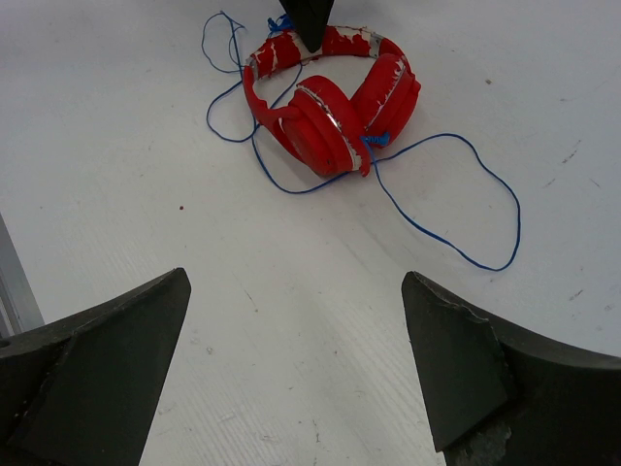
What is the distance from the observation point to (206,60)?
43.4cm

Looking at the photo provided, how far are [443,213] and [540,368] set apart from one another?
0.287 metres

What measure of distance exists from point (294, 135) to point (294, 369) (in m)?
0.189

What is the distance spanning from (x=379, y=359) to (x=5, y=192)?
15.62 inches

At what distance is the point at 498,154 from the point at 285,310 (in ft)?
0.805

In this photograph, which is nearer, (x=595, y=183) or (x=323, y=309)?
(x=323, y=309)

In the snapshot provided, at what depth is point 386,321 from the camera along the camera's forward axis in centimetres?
30.2

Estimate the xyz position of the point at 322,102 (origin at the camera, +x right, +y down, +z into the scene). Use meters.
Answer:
(0.009, -0.106, 0.294)

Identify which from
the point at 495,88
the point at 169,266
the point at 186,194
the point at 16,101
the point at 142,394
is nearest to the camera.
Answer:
the point at 142,394

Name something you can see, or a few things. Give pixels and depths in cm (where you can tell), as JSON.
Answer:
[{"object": "headphones", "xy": [325, 107], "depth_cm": 29.3}, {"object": "thin blue cable", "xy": [421, 229]}]

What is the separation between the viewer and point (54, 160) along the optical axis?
1.283 ft

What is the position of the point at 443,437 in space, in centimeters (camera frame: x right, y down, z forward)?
(3.8, 5.7, 10.8)

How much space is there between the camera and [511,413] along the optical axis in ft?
0.240

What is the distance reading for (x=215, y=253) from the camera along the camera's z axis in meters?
0.336

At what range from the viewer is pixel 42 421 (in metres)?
0.069

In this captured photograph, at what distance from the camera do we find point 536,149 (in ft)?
1.170

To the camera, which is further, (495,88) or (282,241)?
(495,88)

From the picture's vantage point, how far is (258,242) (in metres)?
0.337
